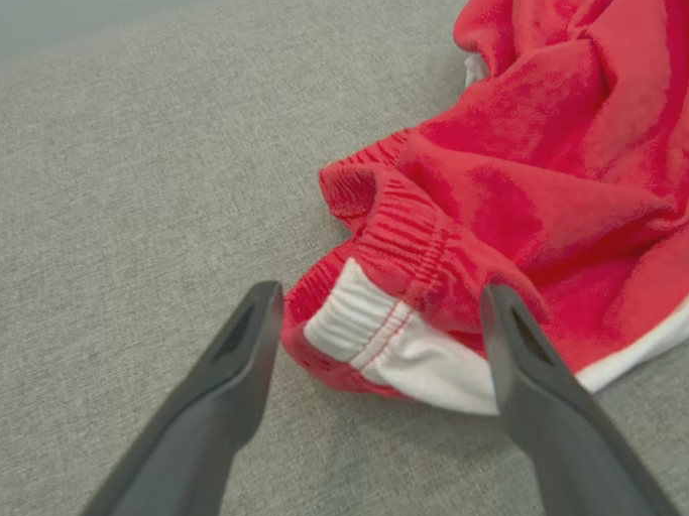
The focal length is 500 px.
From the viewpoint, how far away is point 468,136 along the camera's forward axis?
154 millimetres

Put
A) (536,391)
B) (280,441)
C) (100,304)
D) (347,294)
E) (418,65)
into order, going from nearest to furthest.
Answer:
(536,391), (347,294), (280,441), (100,304), (418,65)

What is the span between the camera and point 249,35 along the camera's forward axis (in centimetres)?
29.5

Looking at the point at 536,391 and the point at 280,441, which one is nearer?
the point at 536,391

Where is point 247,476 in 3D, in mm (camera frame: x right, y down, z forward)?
(-28, 64, 141)

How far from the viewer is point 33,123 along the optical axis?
10.14 inches

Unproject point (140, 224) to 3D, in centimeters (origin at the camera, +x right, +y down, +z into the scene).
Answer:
(-8.3, -1.4, 20.3)

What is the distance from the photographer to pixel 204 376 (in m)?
0.079

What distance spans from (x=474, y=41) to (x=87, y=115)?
0.194 meters

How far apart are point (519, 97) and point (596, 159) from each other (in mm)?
33

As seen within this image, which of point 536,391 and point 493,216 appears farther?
point 493,216

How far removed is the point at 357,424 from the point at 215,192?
0.381 ft

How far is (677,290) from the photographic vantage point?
0.154 m

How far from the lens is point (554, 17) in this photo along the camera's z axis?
18.4 centimetres

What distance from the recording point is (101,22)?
1.931 feet

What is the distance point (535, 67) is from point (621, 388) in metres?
0.107

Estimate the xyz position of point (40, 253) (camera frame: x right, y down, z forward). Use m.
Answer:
(-0.121, -0.002, 0.198)

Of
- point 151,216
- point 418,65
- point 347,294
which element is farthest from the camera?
point 418,65

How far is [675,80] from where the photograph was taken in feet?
0.563

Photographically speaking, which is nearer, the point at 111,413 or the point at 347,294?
the point at 347,294

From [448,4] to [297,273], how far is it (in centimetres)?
21.0

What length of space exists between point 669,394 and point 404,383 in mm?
91

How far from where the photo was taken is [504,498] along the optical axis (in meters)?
0.134
